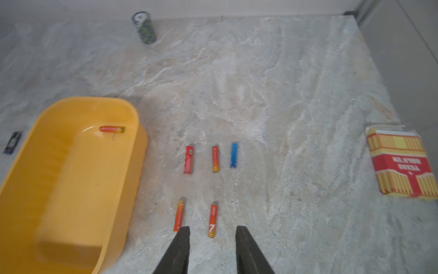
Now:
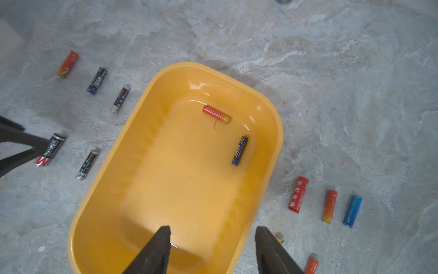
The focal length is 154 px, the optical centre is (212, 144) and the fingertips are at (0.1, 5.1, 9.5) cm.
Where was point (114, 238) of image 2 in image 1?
[34, 262]
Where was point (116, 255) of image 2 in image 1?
out of view
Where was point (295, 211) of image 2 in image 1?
[189, 173]
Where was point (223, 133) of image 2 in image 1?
[121, 140]
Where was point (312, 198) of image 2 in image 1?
[203, 159]
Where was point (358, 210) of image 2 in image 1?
[238, 153]
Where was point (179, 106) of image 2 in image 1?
[81, 134]
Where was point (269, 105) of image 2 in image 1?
[126, 103]
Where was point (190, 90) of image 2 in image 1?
[85, 120]
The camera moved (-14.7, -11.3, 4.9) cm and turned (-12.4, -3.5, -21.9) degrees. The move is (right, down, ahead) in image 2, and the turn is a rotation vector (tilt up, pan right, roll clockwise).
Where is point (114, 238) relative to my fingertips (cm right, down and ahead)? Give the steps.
Same point in image 1: (34, 262)
Lens distortion: small
Corrected for the turn = (34, 262) rotated by (12.4, 3.5, 21.9) degrees = (47, 152)
Parallax in y = 152 - 238 = -86 px
Pixels from centre = 152 - 144 = 8 px
Depth = (focal length * move down - pixels from centre * move ahead) / parallax = (154 * (-11.3) - 8 * 4.9) / (-86) = (-1740.2 - 39.2) / (-86) = -1779.4 / (-86) = 20.7 cm
Right of the camera ≈ -13.2 cm
Down from the camera ≈ 11.6 cm
Offset = (right, down, depth) - fingertips = (-13.2, 11.6, 20.7) - (0.1, 5.1, 9.5) = (-13.3, 6.5, 11.2) cm
Would the fingertips close on that exact spot? no
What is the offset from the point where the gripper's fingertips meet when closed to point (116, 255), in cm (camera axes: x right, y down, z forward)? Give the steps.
Same point in image 1: out of view, so can't triangulate
Depth ≈ 20.1 cm
Right of the camera ≈ -12.5 cm
Down from the camera ≈ 13.5 cm
Offset = (right, down, depth) - fingertips = (-12.5, 13.5, 20.1) - (0.1, 5.1, 9.5) = (-12.6, 8.4, 10.6) cm
Would the fingertips close on that exact spot? no
